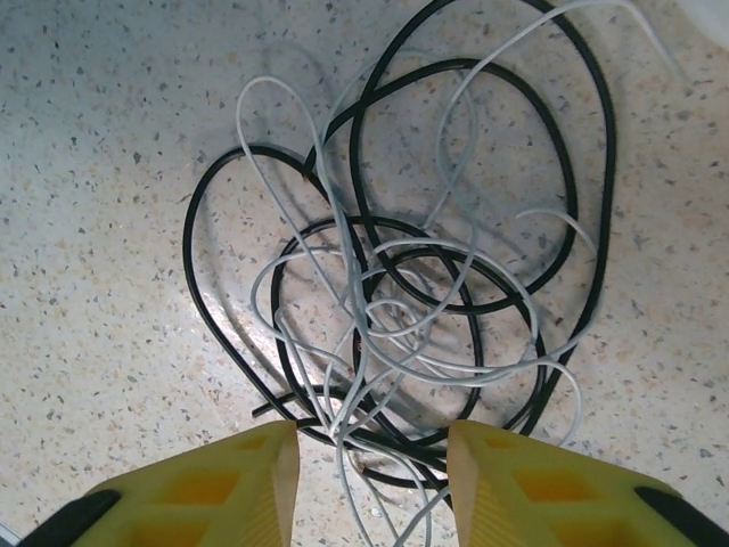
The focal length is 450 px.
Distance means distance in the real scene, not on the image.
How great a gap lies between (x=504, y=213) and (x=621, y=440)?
0.310ft

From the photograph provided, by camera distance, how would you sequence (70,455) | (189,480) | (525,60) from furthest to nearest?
(70,455) > (525,60) > (189,480)

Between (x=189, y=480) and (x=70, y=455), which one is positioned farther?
(x=70, y=455)

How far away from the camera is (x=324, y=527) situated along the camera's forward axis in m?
0.19

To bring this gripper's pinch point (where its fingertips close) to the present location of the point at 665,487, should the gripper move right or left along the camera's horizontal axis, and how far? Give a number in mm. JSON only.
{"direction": "right", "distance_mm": 42}

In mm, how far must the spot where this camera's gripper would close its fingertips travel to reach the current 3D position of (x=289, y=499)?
20

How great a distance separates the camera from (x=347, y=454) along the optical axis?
179 mm

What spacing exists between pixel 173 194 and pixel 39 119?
6.3 cm

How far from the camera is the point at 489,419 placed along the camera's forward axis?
0.17m

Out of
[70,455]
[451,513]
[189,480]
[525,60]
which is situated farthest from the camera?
[70,455]

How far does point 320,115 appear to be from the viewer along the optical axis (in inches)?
6.26

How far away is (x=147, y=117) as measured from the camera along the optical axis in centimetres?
16.9

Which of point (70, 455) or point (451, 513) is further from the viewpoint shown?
point (70, 455)

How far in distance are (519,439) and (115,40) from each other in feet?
0.62

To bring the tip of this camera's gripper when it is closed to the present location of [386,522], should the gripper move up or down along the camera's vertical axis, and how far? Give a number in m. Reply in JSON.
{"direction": "down", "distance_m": 0.066}

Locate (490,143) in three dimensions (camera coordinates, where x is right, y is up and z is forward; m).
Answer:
(0.042, 0.046, 0.152)

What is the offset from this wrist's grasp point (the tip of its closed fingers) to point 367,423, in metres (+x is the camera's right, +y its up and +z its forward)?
(-0.001, -0.023, 0.082)

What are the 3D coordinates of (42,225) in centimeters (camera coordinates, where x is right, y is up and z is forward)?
(-13.5, 2.2, 18.4)

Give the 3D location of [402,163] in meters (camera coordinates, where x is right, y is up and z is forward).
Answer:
(0.013, 0.040, 0.157)

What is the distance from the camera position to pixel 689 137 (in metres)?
0.14

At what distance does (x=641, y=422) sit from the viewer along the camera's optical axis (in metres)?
0.16

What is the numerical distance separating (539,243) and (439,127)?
5.3 cm

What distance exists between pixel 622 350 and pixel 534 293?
1.46 inches

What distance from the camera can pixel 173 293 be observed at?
18.0 centimetres

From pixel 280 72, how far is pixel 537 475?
14.9cm

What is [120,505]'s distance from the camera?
60 millimetres

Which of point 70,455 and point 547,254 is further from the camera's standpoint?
point 70,455
